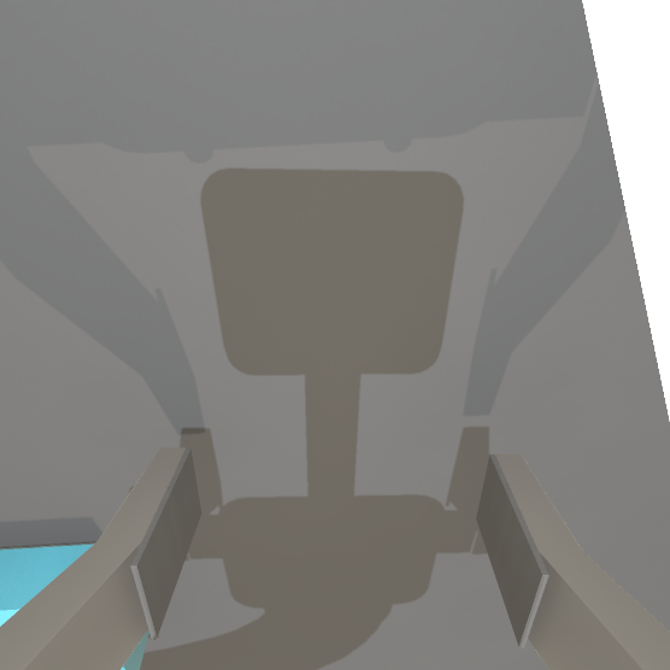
Do you think the point at [328, 27] or the point at [507, 336] is closer to the camera?
A: the point at [328, 27]
B: the point at [507, 336]
A
Please compare the point at [178, 94] and the point at [441, 480] and say which is nearer to the camera.
A: the point at [441, 480]
B: the point at [178, 94]
B
I need to know which is nearer the camera, the point at [10, 552] or the point at [266, 419].
A: the point at [10, 552]
B: the point at [266, 419]
B
Let me know the depth of the point at [228, 353].
A: 7 cm
B: 29 cm
C: 18 cm
D: 11 cm
D
